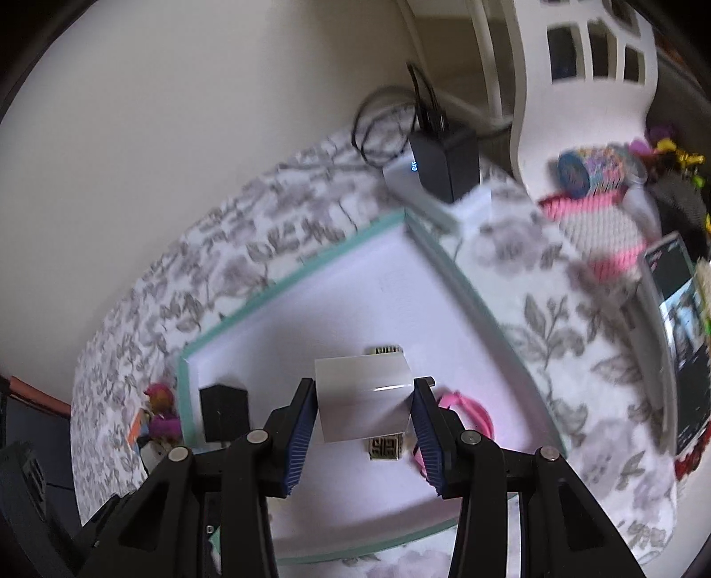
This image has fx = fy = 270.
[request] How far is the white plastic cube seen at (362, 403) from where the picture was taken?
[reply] 11.2 cm
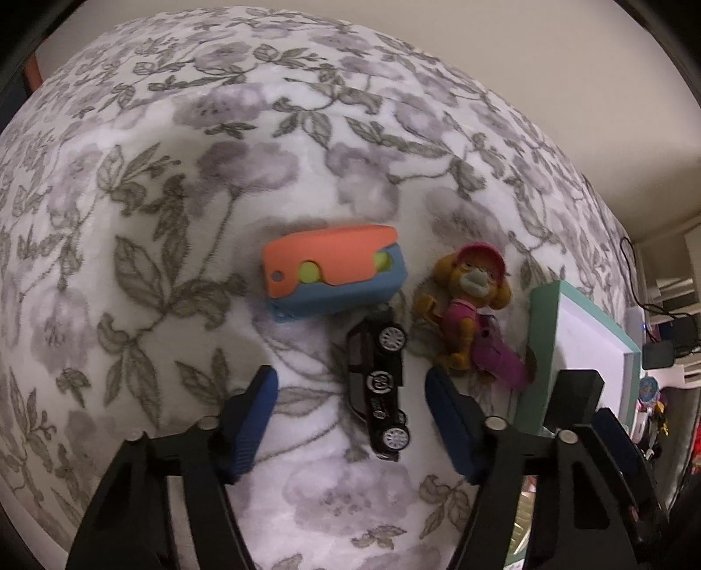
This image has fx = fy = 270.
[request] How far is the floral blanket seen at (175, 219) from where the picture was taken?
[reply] 12.5 cm
